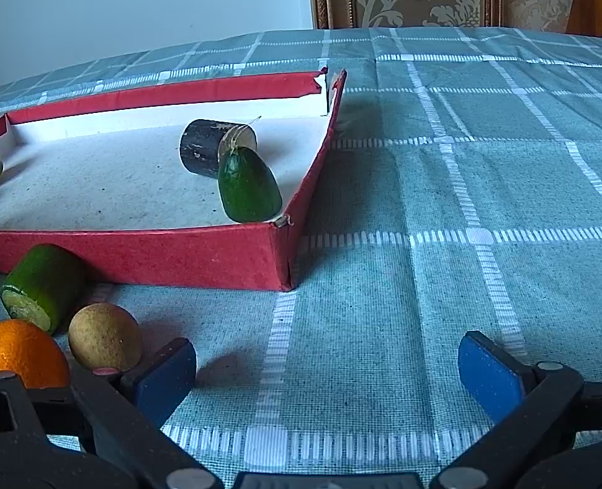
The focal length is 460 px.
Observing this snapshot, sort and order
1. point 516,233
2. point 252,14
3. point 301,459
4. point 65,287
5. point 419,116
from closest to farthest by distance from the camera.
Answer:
point 301,459 < point 65,287 < point 516,233 < point 419,116 < point 252,14

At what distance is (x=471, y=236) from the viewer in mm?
207

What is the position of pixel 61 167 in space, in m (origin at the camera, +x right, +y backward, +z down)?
(-0.182, -0.316, -0.057)

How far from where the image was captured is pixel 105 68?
0.57 metres

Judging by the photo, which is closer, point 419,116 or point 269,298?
point 269,298

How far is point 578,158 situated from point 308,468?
252 millimetres

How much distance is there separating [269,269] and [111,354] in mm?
70

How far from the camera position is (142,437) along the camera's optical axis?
0.223ft

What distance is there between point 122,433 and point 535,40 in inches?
24.49

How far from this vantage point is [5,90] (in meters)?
0.62

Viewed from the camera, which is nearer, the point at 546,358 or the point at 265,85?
the point at 546,358

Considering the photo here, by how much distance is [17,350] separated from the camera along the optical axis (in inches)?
5.31

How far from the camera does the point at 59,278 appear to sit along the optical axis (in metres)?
0.18

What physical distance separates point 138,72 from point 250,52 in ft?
0.49

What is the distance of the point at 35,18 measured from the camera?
73.8 cm

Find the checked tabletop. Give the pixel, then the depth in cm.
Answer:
[519,205], 22.4 cm

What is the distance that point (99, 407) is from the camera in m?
0.07

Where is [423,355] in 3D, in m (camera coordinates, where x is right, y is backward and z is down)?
(0.043, -0.158, 0.040)
